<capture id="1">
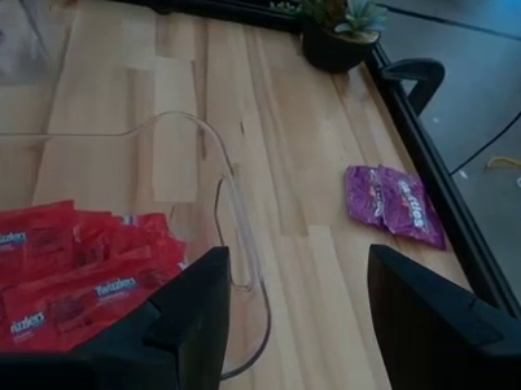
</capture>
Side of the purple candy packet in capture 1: right.
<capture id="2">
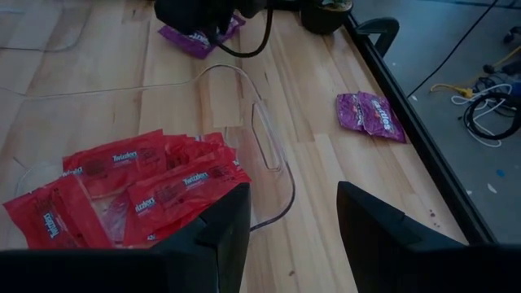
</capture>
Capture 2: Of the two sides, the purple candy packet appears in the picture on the right.
